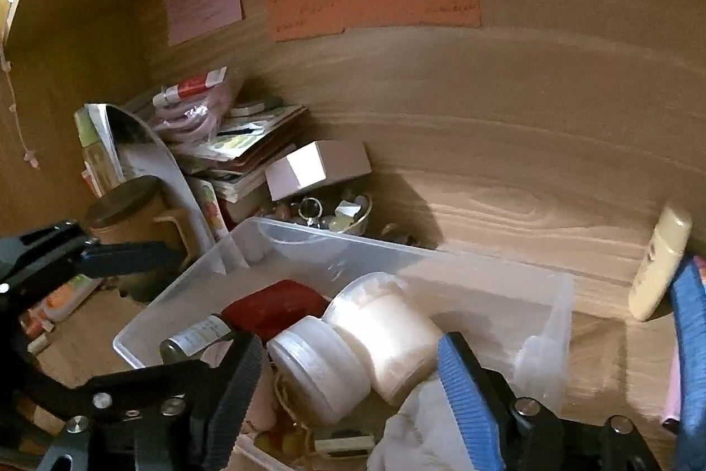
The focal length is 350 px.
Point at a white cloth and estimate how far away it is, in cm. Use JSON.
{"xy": [425, 451], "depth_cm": 13.2}
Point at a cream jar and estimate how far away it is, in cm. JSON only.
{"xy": [386, 323], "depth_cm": 19.3}
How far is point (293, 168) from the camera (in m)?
0.288
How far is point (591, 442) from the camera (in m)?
0.061
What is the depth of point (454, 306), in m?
0.233
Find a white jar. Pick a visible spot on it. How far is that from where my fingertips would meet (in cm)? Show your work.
Where the fingertips would meet: pixel (350, 350), depth ≈ 12.9 cm
White jar: pixel (319, 374), depth ≈ 17.5 cm
Forward = object depth - fingertip depth = 17.5 - 12.9 = 4.6 cm
Right of the fingertips ≈ -1.6 cm
Down from the fingertips ≈ 2.6 cm
Distance = sqrt(forward^2 + right^2 + down^2) = sqrt(4.6^2 + (-1.6)^2 + 2.6^2) = 5.5 cm
